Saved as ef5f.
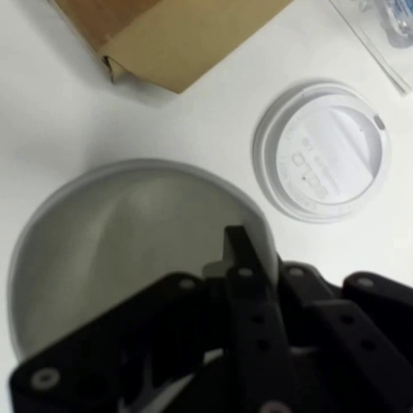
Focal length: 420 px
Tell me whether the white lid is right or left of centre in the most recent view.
Right
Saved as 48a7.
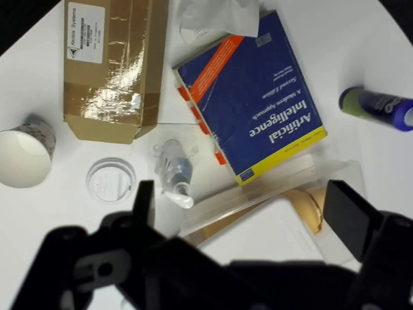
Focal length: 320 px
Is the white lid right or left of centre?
Left
